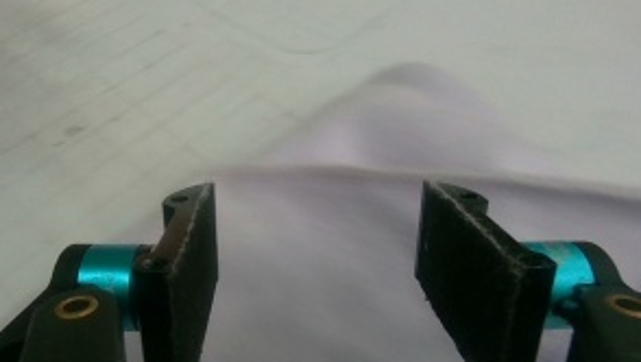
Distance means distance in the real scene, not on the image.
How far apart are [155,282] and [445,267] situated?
0.054 meters

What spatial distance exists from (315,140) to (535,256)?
157mm

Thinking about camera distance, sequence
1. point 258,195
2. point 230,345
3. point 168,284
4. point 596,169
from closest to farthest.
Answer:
point 168,284, point 230,345, point 258,195, point 596,169

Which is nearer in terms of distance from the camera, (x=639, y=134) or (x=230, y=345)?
(x=230, y=345)

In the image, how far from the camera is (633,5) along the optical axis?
1.039 ft

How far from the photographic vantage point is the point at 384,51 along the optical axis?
0.891 feet

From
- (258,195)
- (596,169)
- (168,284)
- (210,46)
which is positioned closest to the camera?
(168,284)

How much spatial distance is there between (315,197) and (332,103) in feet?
0.195

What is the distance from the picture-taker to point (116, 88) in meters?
0.237

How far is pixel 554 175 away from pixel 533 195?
1.7 cm

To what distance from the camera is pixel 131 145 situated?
214 mm

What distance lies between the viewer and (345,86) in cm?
25.0

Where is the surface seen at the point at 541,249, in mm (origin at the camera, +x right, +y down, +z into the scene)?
(37, 12, 83)

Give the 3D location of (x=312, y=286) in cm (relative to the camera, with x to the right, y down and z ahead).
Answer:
(-0.3, 4.0, 17.9)

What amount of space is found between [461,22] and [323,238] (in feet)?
0.570

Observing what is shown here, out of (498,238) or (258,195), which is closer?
(498,238)

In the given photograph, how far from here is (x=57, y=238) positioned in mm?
181

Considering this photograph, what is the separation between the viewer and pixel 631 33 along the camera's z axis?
0.298 m

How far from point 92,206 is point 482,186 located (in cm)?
16.9

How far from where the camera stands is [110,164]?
0.206 metres

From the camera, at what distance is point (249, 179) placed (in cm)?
20.8

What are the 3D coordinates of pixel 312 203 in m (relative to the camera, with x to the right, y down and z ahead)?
(-0.004, 0.010, 0.203)

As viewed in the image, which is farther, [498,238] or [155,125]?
[155,125]
